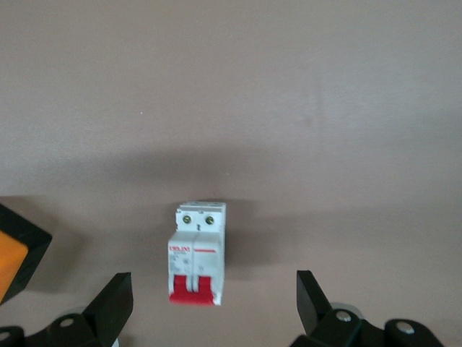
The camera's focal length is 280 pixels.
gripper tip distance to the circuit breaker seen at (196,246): 0.040 metres
